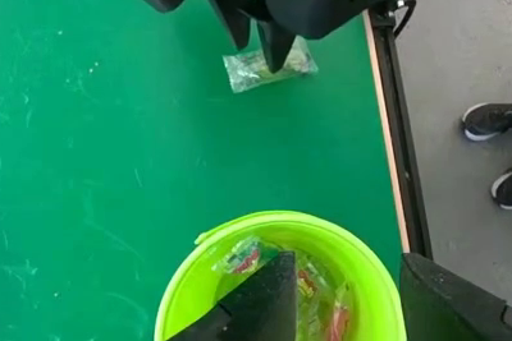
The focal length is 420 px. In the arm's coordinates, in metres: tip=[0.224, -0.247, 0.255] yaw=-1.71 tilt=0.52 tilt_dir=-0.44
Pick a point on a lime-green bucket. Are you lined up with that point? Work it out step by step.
Lime-green bucket: at (380, 309)
Where the gripper would land: (275, 262)
Gap right in the image ≈ 0.061 m
Gap up in the image ≈ -0.030 m
Image right, in the arm's axes = (cos(yaw), sin(yaw)) = (cos(-1.71), sin(-1.71)) = (-0.139, -0.990)
Image up, in the arm's axes = (-sin(yaw), cos(yaw)) = (0.990, -0.139)
Move = gap right * image right + gap up * image up = 0.061 * (-0.139, -0.990) + (-0.030) * (0.990, -0.139) = (-0.038, -0.056) m
Goal = tip + move = (0.224, -0.247) + (-0.038, -0.056) = (0.186, -0.303) m
Distance to move = sqrt((-0.038)^2 + (-0.056)^2) = 0.068 m
Lined up (within 0.02 m)? 0.068 >= 0.02, so no
